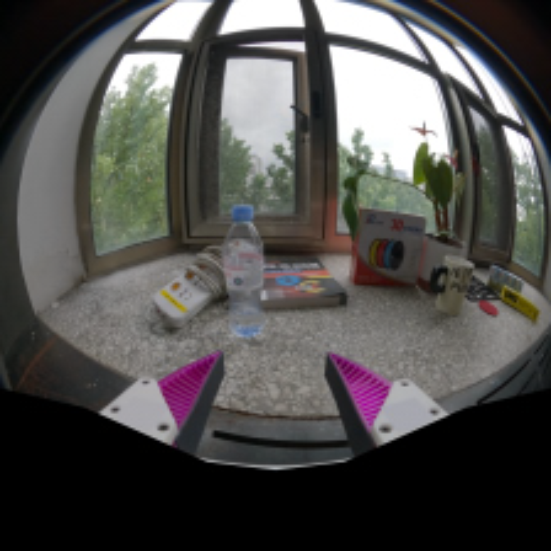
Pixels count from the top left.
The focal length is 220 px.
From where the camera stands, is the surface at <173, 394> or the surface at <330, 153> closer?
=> the surface at <173, 394>
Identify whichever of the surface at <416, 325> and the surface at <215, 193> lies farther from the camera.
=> the surface at <215, 193>
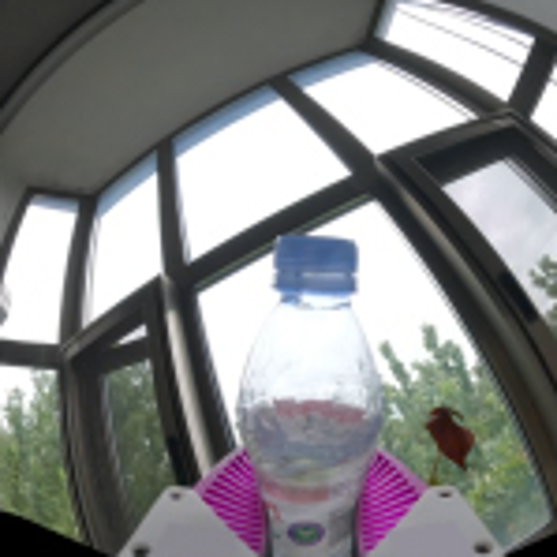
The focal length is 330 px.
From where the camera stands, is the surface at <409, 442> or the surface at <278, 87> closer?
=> the surface at <409, 442>
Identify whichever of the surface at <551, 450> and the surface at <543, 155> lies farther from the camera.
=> the surface at <543, 155>
